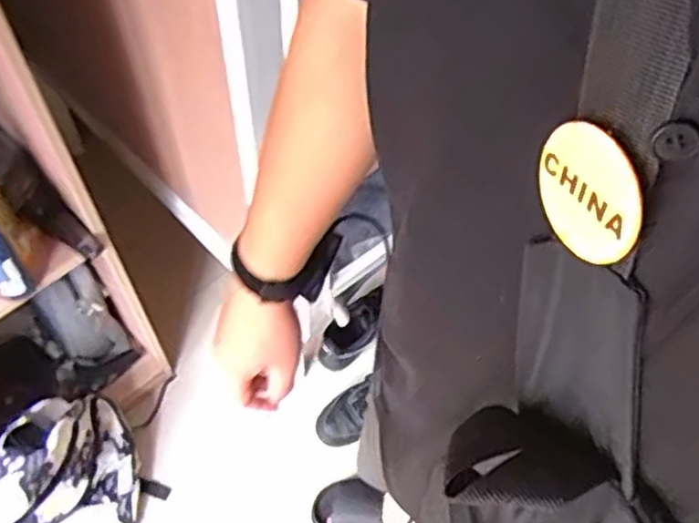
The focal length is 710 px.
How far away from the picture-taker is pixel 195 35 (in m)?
0.835

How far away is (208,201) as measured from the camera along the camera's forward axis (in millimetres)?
1344

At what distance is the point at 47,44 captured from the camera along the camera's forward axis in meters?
0.978

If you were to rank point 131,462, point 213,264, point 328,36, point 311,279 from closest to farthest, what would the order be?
point 328,36, point 311,279, point 131,462, point 213,264

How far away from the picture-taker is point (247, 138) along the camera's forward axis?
0.813m

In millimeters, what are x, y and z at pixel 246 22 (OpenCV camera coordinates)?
(-98, -230, 680)

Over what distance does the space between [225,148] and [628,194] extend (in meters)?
0.953

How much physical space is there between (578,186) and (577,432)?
0.347ft

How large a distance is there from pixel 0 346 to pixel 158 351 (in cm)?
31.9

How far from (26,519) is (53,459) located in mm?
116

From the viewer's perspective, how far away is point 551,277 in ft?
0.805

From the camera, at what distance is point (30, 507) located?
1.155 m

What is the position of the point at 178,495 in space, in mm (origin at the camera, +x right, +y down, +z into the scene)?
(-350, 479, 1464)

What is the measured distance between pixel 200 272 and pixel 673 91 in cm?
159.6

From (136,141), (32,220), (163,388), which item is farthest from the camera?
(163,388)

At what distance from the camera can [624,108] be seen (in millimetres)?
197

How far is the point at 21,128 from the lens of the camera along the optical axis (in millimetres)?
1121

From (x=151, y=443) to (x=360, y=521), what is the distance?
1.533 feet

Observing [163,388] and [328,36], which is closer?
[328,36]

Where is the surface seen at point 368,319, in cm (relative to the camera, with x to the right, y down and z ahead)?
(4.1, 12.6, 155.1)

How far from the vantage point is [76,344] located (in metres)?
1.472

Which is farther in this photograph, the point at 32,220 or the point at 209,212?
the point at 209,212

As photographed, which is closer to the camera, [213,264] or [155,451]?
[155,451]
